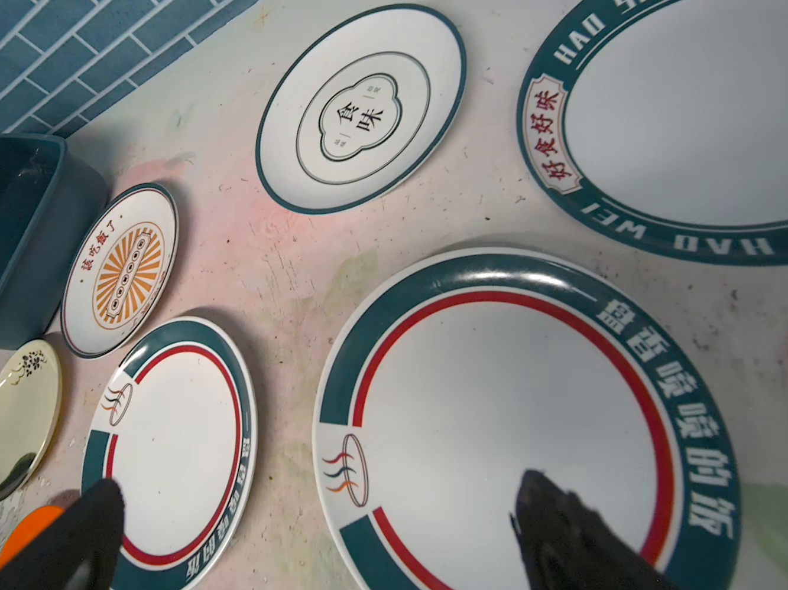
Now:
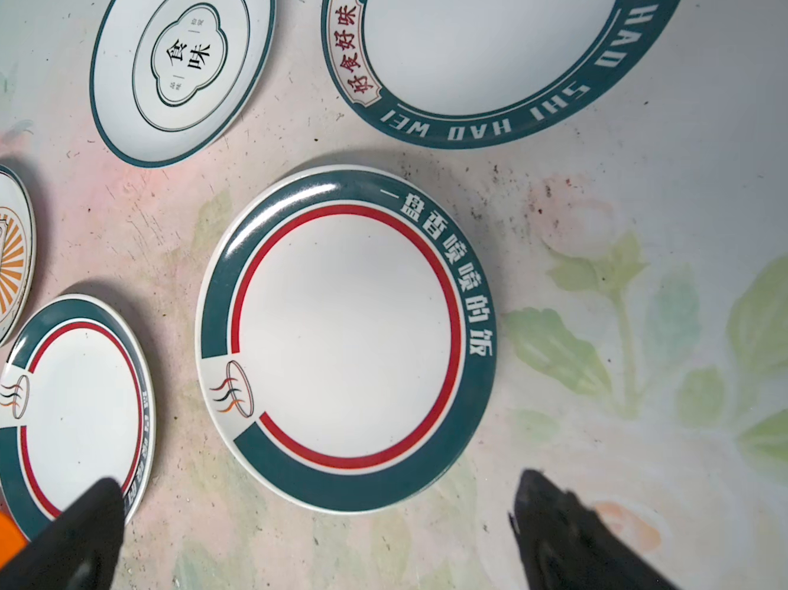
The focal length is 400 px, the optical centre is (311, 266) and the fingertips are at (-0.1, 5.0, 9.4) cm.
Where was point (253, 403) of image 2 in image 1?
[368, 491]
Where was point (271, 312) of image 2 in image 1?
[405, 391]
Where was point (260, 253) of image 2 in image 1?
[405, 324]
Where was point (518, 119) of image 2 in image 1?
[782, 242]
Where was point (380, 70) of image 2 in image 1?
[581, 159]
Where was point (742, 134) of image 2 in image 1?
out of view
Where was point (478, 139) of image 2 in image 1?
[720, 254]
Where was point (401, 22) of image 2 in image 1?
[613, 114]
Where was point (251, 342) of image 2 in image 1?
[377, 419]
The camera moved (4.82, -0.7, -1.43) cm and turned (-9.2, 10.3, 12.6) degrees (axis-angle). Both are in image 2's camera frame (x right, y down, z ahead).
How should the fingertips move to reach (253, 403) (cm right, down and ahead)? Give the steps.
Match in image 1: (368, 491)
Lens distortion: small
Without the rotation = (368, 491) rotated by (9.2, -10.3, -12.6) degrees = (332, 402)
Parallax in x = 332 − 253 = 79 px
Pixels from centre = 332 − 311 = 21 px
Depth = (focal length × move right − pixels from centre × move ahead) ÷ parallax = (400 × 4.82 − 21 × (-1.43)) ÷ 79 = (1928 − (-30.03)) ÷ 79 = 1958.03 ÷ 79 = 24.8 cm
Right of the camera ≈ -3.6 cm
Down from the camera ≈ 7.9 cm
From the fingertips = (right, down, depth) − fingertips = (-3.6, 7.9, 24.8) − (-0.1, 5.0, 9.4) = (-3.5, 2.9, 15.4) cm
If I closed now, would that point be between the fingertips? no
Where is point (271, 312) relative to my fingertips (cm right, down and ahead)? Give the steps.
Match in image 1: (405, 391)
Lens distortion: small
Without the rotation = (405, 391) rotated by (9.2, -10.3, -12.6) degrees = (347, 307)
Parallax in x = 347 − 271 = 76 px
Pixels from centre = 347 − 311 = 36 px
Depth = (focal length × move right − pixels from centre × move ahead) ÷ parallax = (400 × 4.82 − 36 × (-1.43)) ÷ 76 = (1928 − (-51.48)) ÷ 76 = 1979.48 ÷ 76 = 26.0 cm
Right of the camera ≈ -2.6 cm
Down from the camera ≈ 2.8 cm
From the fingertips = (right, down, depth) − fingertips = (-2.6, 2.8, 26.0) − (-0.1, 5.0, 9.4) = (-2.5, -2.2, 16.6) cm
If I closed now, would that point be between the fingertips? no
